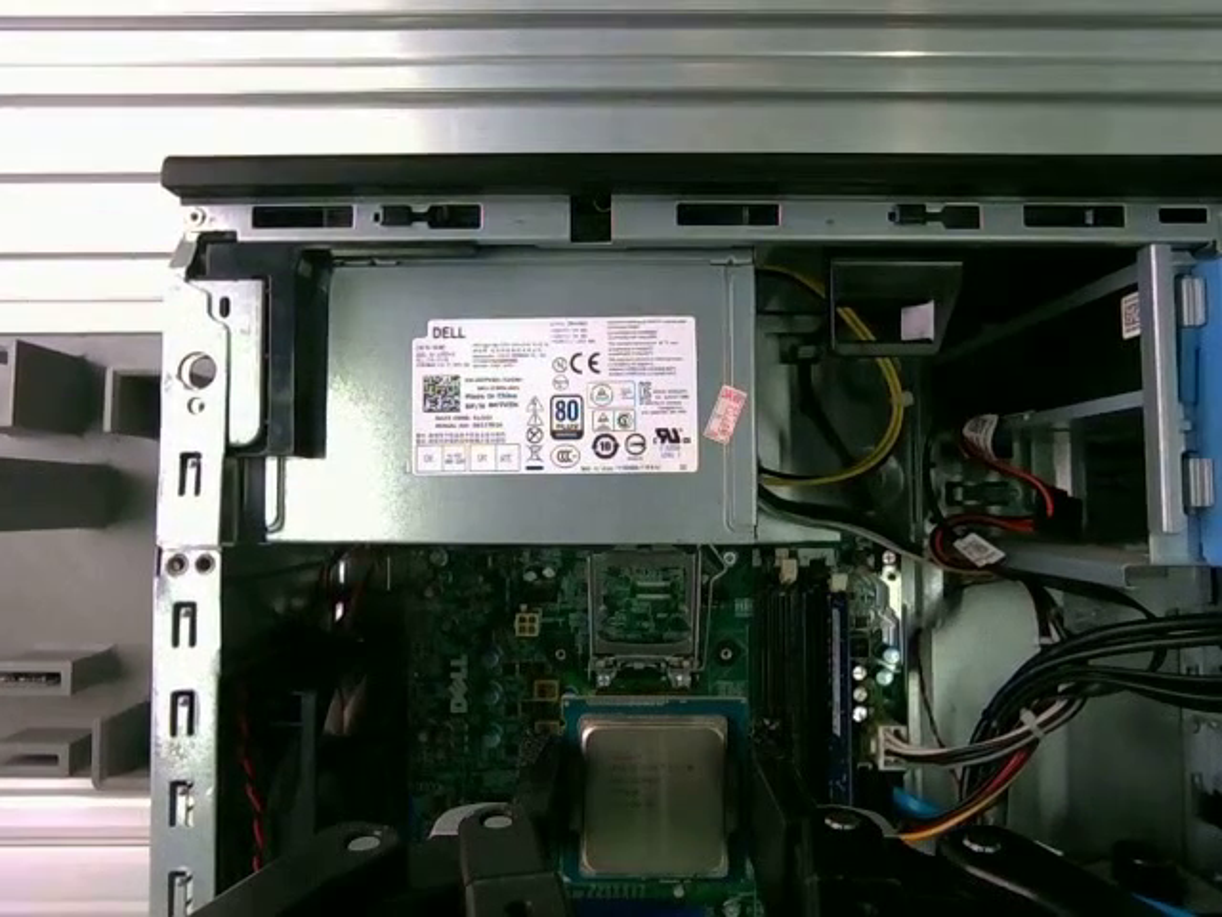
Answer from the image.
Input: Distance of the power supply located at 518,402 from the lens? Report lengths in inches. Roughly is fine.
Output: Roughly 8in.
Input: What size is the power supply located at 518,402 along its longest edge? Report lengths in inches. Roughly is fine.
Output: Approximately 5in.
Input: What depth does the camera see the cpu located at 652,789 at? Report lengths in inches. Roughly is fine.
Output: Looks like 6in.
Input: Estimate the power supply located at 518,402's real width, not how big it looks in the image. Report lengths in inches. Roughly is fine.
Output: About 3in.
